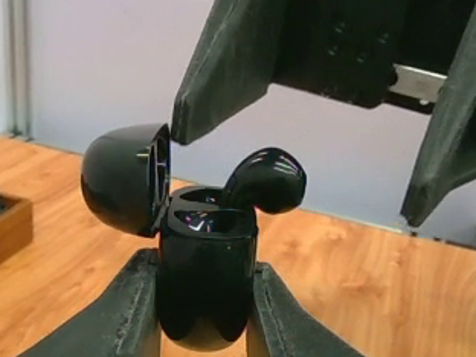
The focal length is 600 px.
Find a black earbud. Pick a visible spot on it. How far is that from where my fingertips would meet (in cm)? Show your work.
Where the fingertips would meet: at (204, 268), depth ≈ 14.9 cm
Black earbud: at (267, 182), depth ≈ 13.4 cm
Ahead = object depth − fingertip depth = 13.4 − 14.9 = -1.5 cm
Right of the fingertips ≈ 1.4 cm
Down from the fingertips ≈ -2.1 cm
Straight-line distance = √(ahead² + right² + down²) = √((-1.5)² + 1.4² + (-2.1)²) = 2.9 cm
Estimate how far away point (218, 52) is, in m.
0.156
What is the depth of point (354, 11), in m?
0.195
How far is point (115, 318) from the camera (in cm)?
9.9
